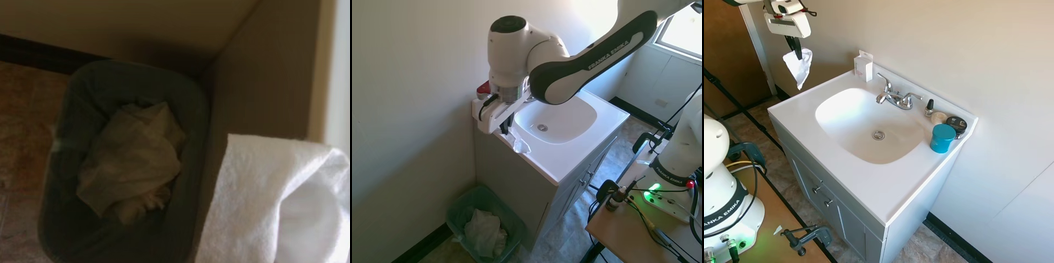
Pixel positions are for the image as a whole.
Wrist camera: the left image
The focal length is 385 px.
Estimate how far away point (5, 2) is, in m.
0.72
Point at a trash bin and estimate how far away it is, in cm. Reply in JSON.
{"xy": [191, 96], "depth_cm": 73.9}
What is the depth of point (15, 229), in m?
1.00
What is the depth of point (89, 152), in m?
0.84
